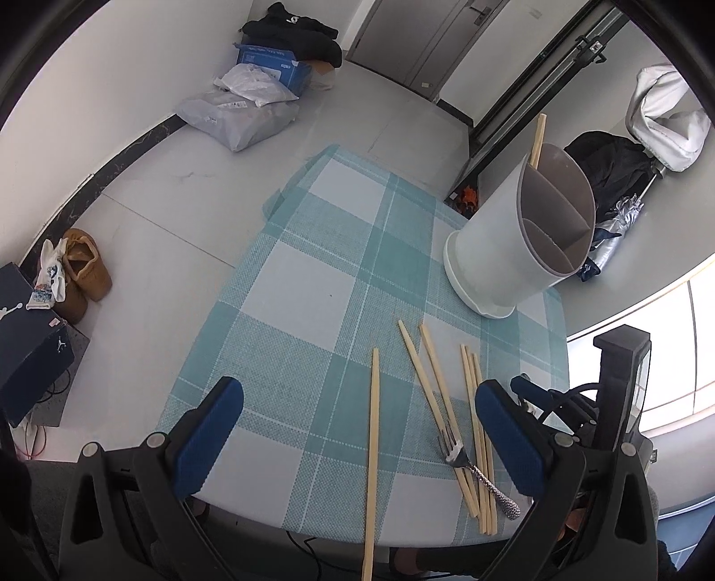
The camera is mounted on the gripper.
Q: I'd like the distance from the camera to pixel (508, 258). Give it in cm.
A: 21.6 cm
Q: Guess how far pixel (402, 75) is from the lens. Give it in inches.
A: 67.6 in
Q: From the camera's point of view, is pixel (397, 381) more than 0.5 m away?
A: No
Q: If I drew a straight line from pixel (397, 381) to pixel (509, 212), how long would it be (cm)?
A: 17.1 cm
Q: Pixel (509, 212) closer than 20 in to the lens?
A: Yes
